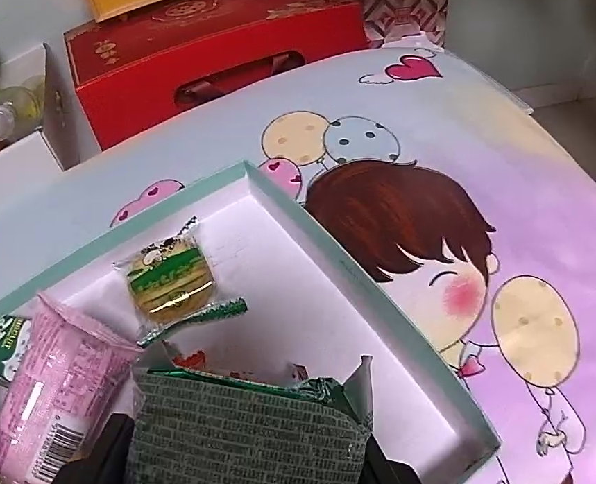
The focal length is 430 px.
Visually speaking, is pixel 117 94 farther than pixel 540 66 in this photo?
No

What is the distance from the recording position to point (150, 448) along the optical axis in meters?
0.085

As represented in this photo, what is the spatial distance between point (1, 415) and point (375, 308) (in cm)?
19.4

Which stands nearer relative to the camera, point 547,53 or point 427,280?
point 427,280

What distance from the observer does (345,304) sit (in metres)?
0.239

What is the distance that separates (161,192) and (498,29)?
96.7 centimetres

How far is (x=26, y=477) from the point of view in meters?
0.147

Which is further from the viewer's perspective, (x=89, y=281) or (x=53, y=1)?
(x=53, y=1)

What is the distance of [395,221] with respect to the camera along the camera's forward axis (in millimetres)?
266

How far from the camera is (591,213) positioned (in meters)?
0.263

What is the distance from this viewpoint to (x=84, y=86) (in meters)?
0.366

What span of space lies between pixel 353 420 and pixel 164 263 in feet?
0.576

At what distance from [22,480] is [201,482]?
0.137 m

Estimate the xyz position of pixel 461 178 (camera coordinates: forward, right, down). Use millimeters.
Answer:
(287, 117, -48)

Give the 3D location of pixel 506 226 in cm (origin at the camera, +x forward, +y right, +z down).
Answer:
(25.7, 13.7, -1.5)

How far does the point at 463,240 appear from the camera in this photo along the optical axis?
0.828ft

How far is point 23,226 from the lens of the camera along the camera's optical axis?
1.027 feet

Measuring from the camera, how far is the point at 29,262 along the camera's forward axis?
0.929 feet

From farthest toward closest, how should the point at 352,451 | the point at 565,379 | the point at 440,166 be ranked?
1. the point at 440,166
2. the point at 565,379
3. the point at 352,451

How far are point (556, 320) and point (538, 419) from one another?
2.41 inches

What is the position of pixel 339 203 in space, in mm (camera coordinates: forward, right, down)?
(280, 28, -25)

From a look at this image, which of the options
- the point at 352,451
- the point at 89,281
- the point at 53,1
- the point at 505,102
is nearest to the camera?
the point at 352,451

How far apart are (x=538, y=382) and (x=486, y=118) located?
227 millimetres
